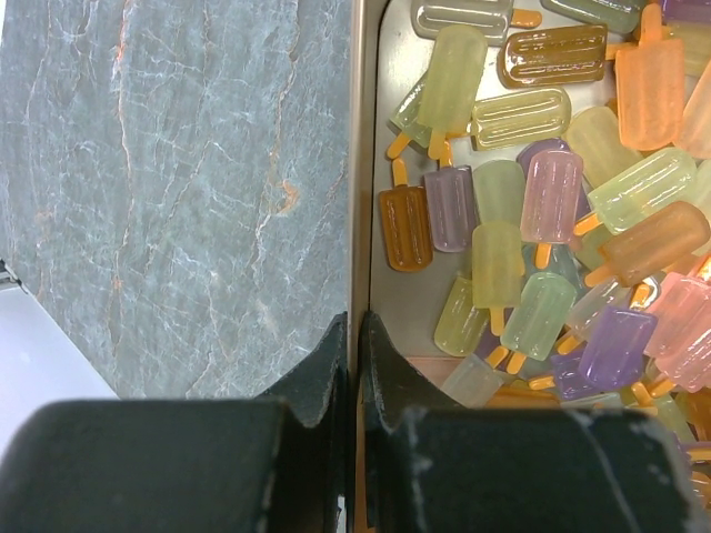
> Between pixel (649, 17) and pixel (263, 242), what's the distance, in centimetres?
About 19.8cm, straight-line.
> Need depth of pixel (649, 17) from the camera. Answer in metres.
0.118m from the camera.
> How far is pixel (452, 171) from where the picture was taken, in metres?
Somewhere near 0.134m.
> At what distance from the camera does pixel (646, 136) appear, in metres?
It's about 0.124m away.
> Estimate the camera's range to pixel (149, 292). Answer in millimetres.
I'd estimate 313mm.
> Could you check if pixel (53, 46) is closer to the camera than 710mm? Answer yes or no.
Yes
